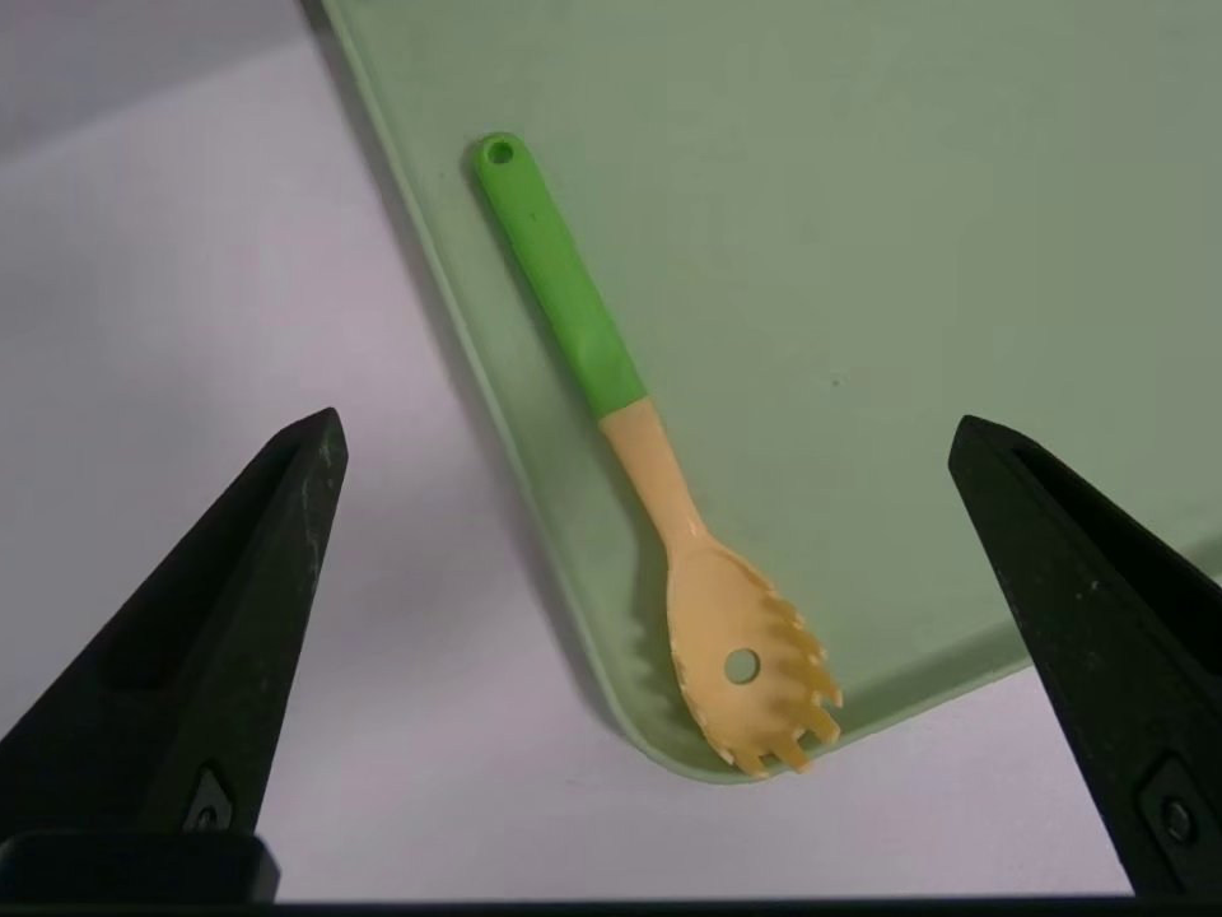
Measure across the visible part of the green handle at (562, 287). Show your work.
Real size: about 7.7 cm
Edge pixels: (489, 136), (622, 408)
Size in the image = sqrt((622 - 489)^2 + (408 - 136)^2) = 303 px
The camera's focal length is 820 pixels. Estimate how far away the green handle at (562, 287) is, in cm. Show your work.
Distance from the camera = focal length * real size / size in the image = 820 * 7.7 / 303 = 20.8 cm
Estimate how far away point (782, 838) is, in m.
0.223
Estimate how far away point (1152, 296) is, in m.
0.226
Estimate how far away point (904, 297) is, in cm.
22.2
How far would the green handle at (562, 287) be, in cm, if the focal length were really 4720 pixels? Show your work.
Distance from the camera = focal length * real size / size in the image = 4720 * 7.7 / 303 = 119.9 cm
